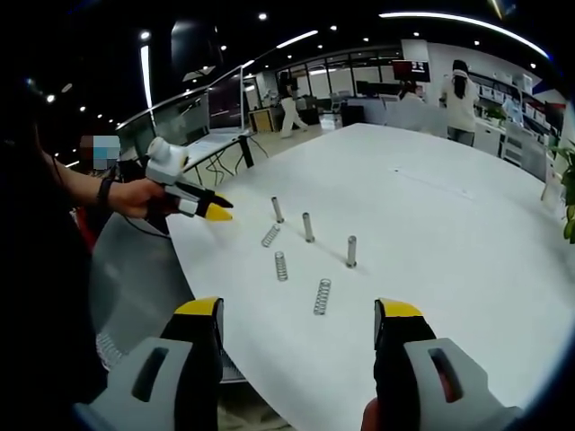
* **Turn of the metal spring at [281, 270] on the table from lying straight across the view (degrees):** 83°
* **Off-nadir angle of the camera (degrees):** 55°
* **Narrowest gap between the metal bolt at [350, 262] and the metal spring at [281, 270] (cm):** 9.4 cm
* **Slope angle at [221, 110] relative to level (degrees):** 78°
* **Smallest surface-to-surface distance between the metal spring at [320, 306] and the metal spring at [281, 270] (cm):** 5.4 cm
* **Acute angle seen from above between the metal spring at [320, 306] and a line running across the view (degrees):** 72°
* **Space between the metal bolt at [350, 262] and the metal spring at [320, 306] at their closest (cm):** 3.7 cm
